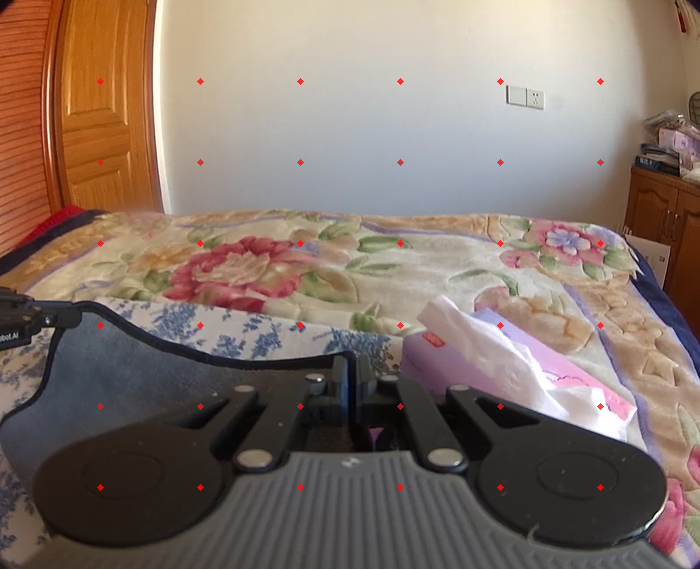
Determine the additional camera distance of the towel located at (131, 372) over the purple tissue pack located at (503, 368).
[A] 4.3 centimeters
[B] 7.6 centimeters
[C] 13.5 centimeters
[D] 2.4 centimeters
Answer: D
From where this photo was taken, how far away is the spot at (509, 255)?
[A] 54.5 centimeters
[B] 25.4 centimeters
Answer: A
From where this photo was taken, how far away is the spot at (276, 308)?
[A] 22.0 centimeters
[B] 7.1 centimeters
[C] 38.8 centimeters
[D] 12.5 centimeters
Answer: C
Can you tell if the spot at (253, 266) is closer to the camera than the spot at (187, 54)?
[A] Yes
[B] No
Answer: A
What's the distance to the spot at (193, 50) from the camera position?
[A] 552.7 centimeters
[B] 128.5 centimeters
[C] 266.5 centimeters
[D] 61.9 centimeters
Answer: B
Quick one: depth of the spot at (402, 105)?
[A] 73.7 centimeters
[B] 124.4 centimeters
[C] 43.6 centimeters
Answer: B
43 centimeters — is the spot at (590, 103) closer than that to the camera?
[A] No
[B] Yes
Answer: A
